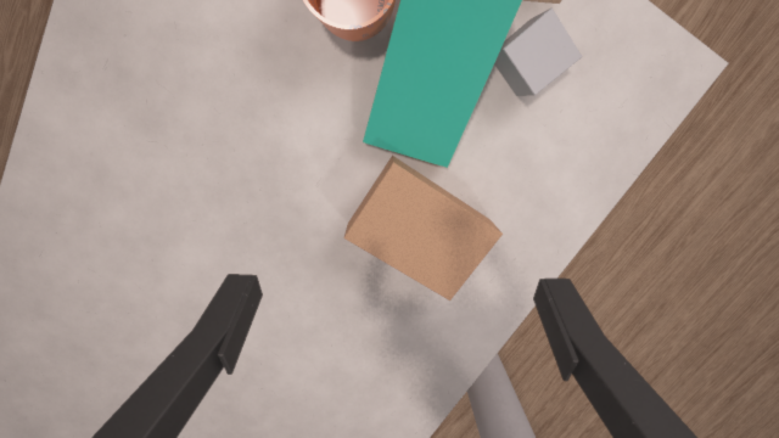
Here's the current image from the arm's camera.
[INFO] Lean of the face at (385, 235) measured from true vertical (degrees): 90
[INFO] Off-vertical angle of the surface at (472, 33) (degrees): 70
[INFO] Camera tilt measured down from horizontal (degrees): 72
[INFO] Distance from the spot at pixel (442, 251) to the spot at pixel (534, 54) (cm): 22.6
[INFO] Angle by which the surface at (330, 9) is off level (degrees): 0
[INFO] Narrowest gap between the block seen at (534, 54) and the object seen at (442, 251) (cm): 13.6
